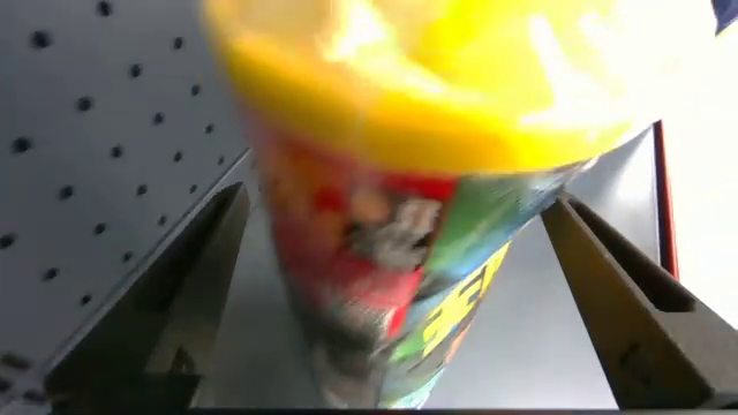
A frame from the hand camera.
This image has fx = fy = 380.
Operator: Less than 40 cm from the camera: is that where the spot at (x=243, y=357) is? (yes/no)
Robot: yes
Operator: I'd like to know the distance between the spot at (x=243, y=357) and the spot at (x=155, y=342).
Robot: 16.6 cm
Operator: Which has the lower depth value, the spot at (x=223, y=123) or the spot at (x=47, y=191)?
Robot: the spot at (x=47, y=191)
Operator: Depth order question: does the spot at (x=160, y=129) come after the spot at (x=104, y=394) going away from the camera? (yes/no)
Robot: yes
Operator: How much distance lies between the spot at (x=223, y=123) and the spot at (x=104, y=394), point to point?
Robot: 19.7 cm
Operator: does the spot at (x=155, y=342) sit further than 4 cm away from the lens
(yes/no)
Robot: yes
